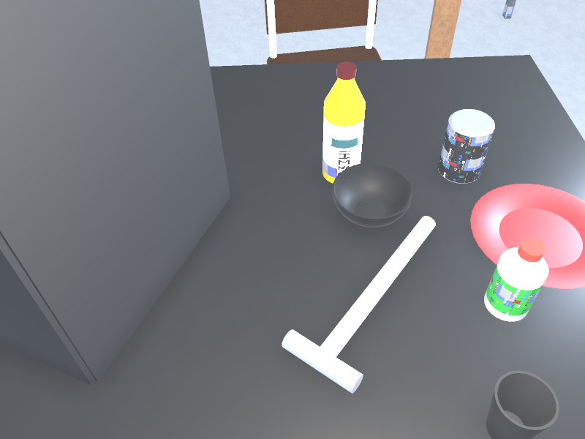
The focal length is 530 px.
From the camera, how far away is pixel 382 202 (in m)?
0.89

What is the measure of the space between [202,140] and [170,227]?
5.27 inches

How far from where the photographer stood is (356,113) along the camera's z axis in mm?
822

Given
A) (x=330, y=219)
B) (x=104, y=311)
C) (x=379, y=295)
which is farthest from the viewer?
(x=330, y=219)

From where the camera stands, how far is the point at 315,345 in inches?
27.04

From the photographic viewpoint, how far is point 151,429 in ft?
2.11

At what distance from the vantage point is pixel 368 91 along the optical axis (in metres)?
1.12

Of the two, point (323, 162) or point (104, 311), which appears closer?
point (104, 311)

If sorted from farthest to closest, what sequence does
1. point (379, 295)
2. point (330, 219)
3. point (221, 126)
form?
point (221, 126), point (330, 219), point (379, 295)

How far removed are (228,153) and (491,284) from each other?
0.52m

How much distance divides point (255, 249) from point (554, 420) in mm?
465

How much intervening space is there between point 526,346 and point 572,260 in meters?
0.18

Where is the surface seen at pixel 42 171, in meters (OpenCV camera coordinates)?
(-0.236, -0.045, 0.499)

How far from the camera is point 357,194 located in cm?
89.9

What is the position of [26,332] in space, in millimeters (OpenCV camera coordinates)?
(-320, 136, 635)

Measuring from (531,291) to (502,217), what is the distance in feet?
0.67

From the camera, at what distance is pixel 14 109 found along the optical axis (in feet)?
1.48

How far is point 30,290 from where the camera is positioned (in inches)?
20.93

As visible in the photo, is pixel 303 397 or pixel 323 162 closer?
pixel 303 397

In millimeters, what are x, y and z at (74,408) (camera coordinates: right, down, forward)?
(-274, 238, 663)

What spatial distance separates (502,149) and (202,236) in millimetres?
573

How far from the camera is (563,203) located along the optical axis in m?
0.87
